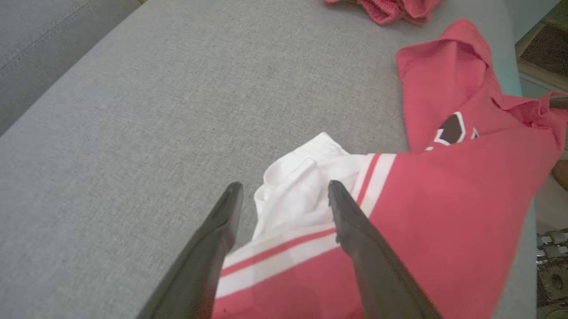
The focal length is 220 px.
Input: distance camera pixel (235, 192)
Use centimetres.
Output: 9.4
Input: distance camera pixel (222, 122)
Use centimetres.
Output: 16.3
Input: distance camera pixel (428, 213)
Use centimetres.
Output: 12.1
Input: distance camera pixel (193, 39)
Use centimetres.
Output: 20.1
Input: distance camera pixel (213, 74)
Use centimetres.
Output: 18.2
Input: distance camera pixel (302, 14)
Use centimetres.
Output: 22.6
